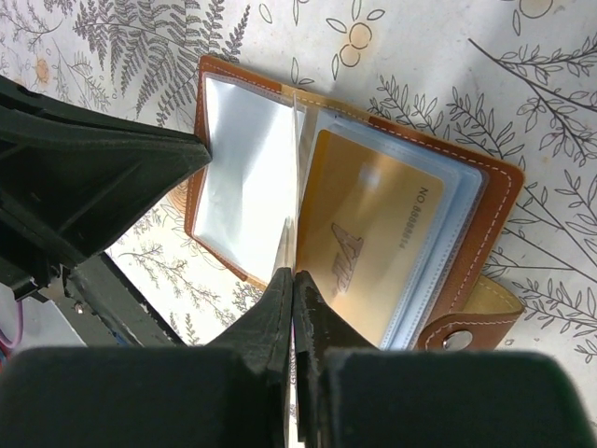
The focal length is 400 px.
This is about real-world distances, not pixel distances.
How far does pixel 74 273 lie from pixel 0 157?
0.830 feet

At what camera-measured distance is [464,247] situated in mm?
147

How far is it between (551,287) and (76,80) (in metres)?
0.309

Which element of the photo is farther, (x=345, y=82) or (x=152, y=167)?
(x=152, y=167)

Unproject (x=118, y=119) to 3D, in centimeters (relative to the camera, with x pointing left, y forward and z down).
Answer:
(8.5, 19.0, -4.9)

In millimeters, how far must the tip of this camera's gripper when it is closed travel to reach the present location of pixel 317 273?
41

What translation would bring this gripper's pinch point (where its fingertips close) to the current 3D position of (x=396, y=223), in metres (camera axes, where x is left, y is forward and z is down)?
(-0.039, 0.007, -0.020)

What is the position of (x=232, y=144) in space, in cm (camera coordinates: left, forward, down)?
(3.3, 20.4, -4.0)

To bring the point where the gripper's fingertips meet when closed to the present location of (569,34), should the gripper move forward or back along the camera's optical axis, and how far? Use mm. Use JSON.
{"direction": "back", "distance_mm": 32}

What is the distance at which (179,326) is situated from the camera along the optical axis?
28.9cm

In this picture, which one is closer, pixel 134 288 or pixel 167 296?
pixel 167 296

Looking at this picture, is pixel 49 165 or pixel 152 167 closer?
pixel 49 165

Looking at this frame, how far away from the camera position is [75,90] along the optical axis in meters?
0.288

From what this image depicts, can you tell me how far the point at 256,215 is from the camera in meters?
0.209

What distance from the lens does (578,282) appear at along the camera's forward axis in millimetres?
132

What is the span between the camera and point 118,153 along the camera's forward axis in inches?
7.07

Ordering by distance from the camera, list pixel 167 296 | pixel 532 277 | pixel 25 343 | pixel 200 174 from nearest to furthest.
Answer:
pixel 532 277 → pixel 200 174 → pixel 167 296 → pixel 25 343

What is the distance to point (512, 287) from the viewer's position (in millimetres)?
144

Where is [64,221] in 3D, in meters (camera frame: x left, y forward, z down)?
(0.104, 0.177, -0.001)

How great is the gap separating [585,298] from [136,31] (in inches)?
9.89

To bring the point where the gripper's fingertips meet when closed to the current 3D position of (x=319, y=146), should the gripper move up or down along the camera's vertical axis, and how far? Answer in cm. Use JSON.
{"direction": "up", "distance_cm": 5.3}

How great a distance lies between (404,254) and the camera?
0.157 meters

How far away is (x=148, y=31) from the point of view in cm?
22.4

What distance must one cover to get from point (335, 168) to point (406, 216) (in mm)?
36

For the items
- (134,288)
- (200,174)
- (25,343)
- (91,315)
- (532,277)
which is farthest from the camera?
(25,343)

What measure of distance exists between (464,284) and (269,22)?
136 mm
